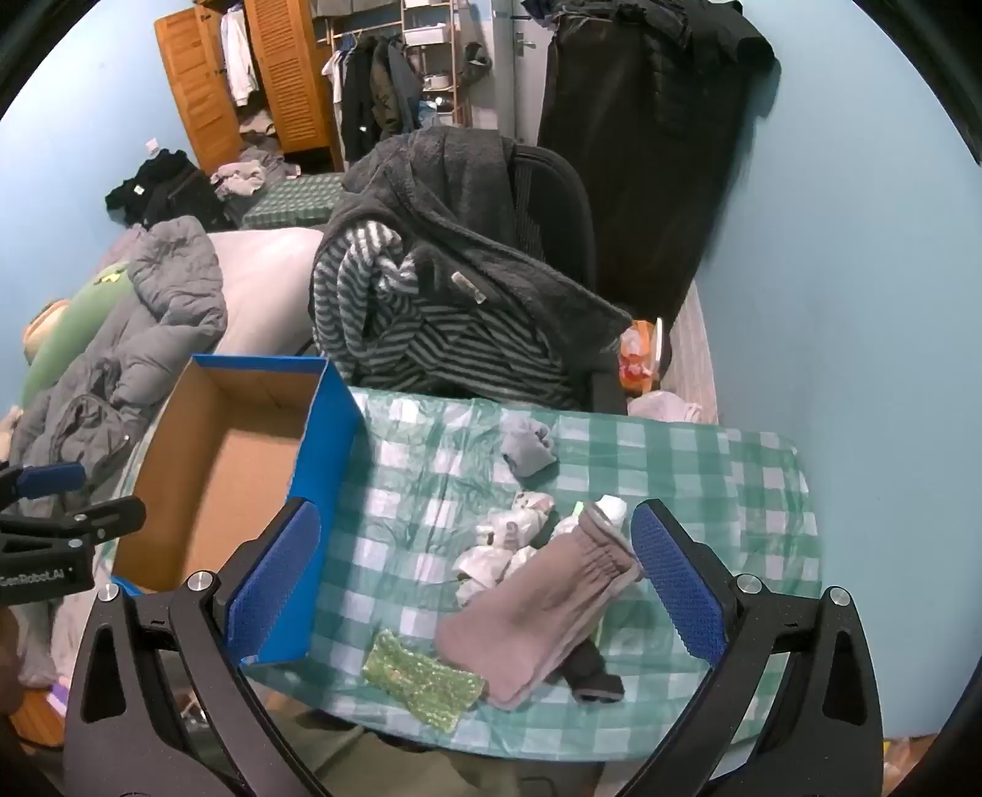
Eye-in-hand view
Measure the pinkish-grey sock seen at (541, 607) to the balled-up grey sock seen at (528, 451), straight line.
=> roughly 15.7 cm
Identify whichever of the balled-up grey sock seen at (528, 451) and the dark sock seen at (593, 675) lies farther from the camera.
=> the balled-up grey sock
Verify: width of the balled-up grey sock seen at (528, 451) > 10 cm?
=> no
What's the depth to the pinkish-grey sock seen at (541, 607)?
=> roughly 27.5 cm
